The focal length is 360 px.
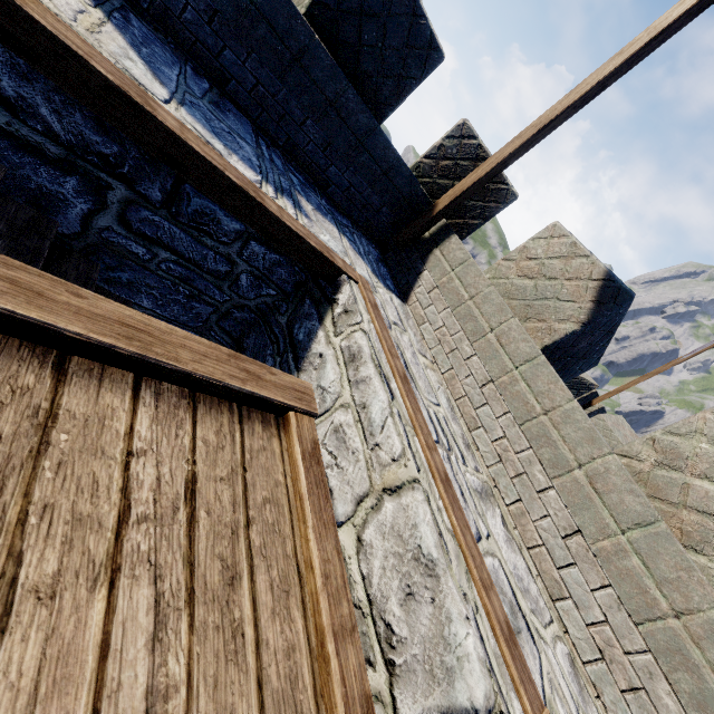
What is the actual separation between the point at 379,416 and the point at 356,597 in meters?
1.15

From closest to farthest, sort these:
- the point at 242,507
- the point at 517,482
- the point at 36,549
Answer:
the point at 36,549, the point at 242,507, the point at 517,482

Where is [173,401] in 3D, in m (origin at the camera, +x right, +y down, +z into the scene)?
(-0.60, 0.14, 1.17)

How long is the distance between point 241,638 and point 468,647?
1.41 metres

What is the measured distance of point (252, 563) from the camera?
1079 mm

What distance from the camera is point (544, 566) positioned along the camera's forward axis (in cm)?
292

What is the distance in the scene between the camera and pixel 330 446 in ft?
9.18

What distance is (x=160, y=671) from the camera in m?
0.77

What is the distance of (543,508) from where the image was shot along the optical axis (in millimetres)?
3061

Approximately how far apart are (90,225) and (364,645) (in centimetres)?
354

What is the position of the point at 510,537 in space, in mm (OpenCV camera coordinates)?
(1273, 1495, 2963)

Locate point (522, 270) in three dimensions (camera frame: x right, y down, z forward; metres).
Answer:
(1.97, -1.03, 4.24)

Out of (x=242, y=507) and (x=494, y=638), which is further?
(x=494, y=638)

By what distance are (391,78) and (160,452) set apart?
4670mm

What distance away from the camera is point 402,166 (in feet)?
15.1

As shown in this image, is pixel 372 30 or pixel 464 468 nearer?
pixel 464 468

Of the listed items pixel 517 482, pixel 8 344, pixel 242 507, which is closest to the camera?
pixel 8 344

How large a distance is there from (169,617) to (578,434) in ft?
10.7

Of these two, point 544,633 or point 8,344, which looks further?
point 544,633

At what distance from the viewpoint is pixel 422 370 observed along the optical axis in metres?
3.67

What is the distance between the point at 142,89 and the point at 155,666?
280 centimetres

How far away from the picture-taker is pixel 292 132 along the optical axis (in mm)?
3980

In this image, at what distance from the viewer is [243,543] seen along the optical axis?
1.08 metres
